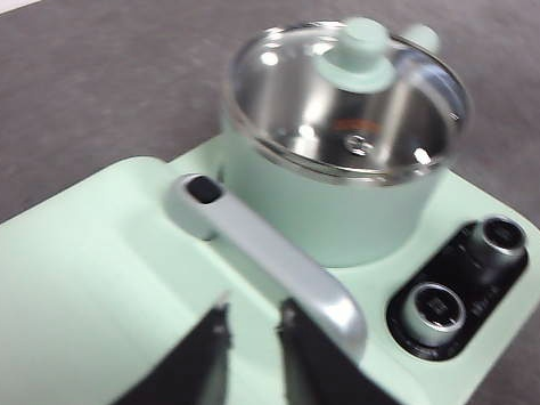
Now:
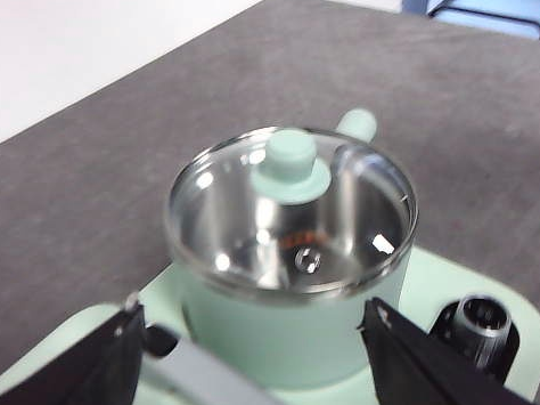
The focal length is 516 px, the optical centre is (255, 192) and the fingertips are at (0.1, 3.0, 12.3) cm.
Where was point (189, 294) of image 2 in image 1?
[229, 165]
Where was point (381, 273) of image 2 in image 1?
[422, 172]
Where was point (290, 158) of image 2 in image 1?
[362, 45]
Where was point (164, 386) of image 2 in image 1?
[204, 231]
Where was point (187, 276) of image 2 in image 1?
[235, 143]
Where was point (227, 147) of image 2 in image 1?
[295, 32]
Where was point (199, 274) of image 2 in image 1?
[252, 138]
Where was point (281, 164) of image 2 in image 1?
[352, 50]
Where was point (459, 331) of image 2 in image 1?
[475, 246]
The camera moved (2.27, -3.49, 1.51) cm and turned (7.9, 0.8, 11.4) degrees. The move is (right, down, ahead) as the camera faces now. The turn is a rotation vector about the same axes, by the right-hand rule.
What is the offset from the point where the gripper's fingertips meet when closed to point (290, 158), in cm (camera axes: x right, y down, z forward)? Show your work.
In image 1: (362, 45)
Lens distortion: small
Corrected for the turn = (362, 45) rotated by (-7.9, -0.8, -11.4) degrees = (328, 103)
Disparity in y = 103 - 158 = -55 px
Pixels from centre = 103 - 192 = -89 px
Depth = (focal length * move down - pixels from centre * move ahead) / disparity = (516 * (-3.49) - (-89) * 1.51) / (-55) = (-1800.84 - (-134.39)) / (-55) = -1666.45 / (-55) = 30.3 cm
Right of the camera = (x - centre x) * depth / focal length = (290 - 255) * 30.3 / 516 = 2.1 cm
Down from the camera = (y - centre y) * depth / focal length = (158 - 192) * 30.3 / 516 = -2.0 cm
Offset = (right, down, depth) - fingertips = (2.1, -2.0, 30.3) - (0.1, 3.0, 12.3) = (2.0, -5.0, 18.0) cm
Between the fingers? no
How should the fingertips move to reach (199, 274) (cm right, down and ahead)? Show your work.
In image 1: (252, 138)
Lens distortion: small
Corrected for the turn = (252, 138) rotated by (-7.9, -0.8, -11.4) degrees = (241, 211)
Disparity in y = 211 - 274 = -63 px
Pixels from centre = 211 - 192 = 19 px
Depth = (focal length * move down - pixels from centre * move ahead) / disparity = (516 * (-3.49) - 19 * 1.51) / (-63) = (-1800.84 - 28.69) / (-63) = -1829.53 / (-63) = 29.0 cm
Right of the camera = (x - centre x) * depth / focal length = (199 - 255) * 29.0 / 516 = -3.1 cm
Down from the camera = (y - centre y) * depth / focal length = (274 - 192) * 29.0 / 516 = 4.6 cm
Offset = (right, down, depth) - fingertips = (-3.1, 4.6, 29.0) - (0.1, 3.0, 12.3) = (-3.2, 1.6, 16.7) cm
Between the fingers? no
